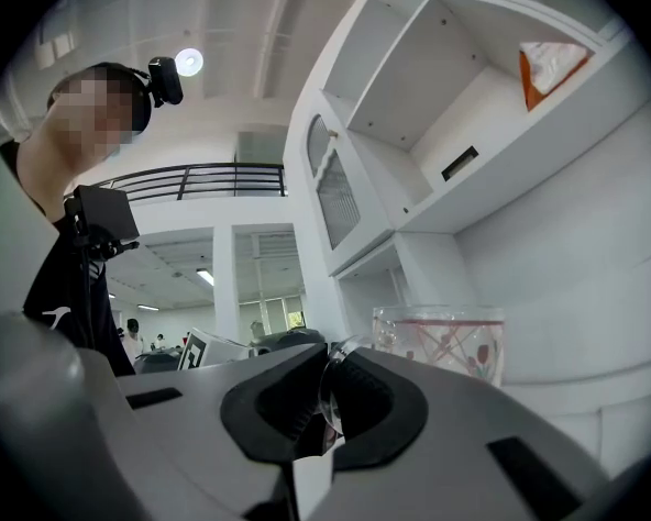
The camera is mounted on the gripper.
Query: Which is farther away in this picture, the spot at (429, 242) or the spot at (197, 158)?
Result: The spot at (197, 158).
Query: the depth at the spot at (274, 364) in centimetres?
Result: ~7.3 cm.
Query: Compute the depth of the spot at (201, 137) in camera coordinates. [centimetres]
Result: ~244.5 cm.
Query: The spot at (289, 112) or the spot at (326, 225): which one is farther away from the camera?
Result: The spot at (289, 112).
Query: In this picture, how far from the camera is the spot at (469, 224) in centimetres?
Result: ~32.7 cm.
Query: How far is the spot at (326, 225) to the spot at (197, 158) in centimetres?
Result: ~338.6 cm.
